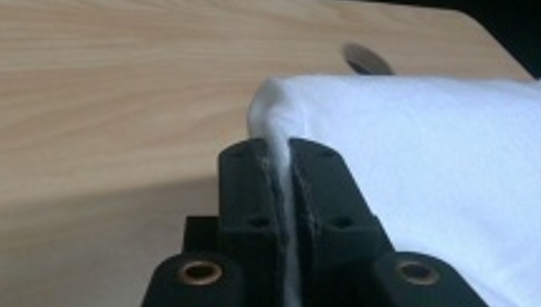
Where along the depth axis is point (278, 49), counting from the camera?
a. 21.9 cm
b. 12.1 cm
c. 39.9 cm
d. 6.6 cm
c
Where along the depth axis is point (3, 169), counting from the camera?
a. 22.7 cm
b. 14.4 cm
a
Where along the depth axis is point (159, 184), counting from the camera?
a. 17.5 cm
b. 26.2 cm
b
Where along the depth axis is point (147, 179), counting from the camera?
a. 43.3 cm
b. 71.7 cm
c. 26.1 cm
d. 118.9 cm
c
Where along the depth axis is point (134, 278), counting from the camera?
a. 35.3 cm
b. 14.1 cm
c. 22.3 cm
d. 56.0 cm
c
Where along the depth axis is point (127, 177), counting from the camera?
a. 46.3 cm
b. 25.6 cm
b
